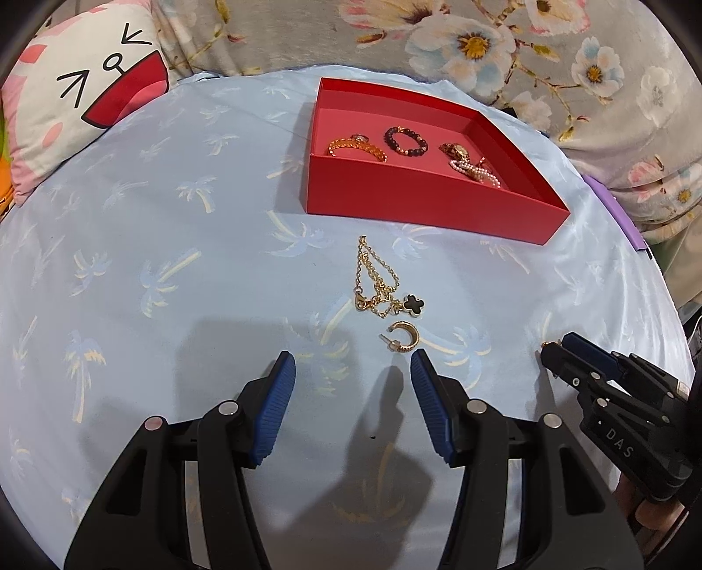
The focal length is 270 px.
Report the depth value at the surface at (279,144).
0.245 m

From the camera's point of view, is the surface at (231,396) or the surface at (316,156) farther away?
the surface at (316,156)

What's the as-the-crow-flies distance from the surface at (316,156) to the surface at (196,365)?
0.136 m

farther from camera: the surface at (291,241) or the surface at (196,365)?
the surface at (291,241)

